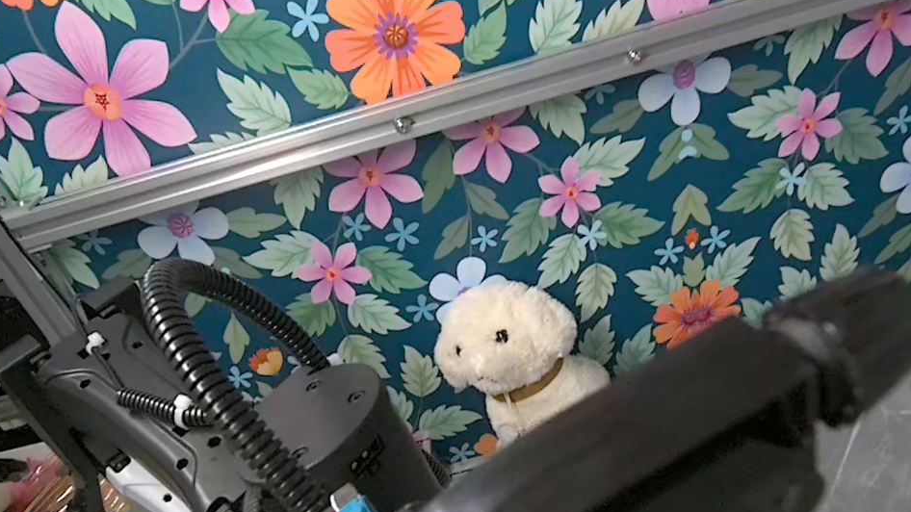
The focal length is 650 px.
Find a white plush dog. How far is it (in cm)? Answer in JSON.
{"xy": [510, 329], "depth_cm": 65.3}
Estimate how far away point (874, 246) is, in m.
0.730
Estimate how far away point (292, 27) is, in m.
0.540
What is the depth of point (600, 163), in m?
0.642
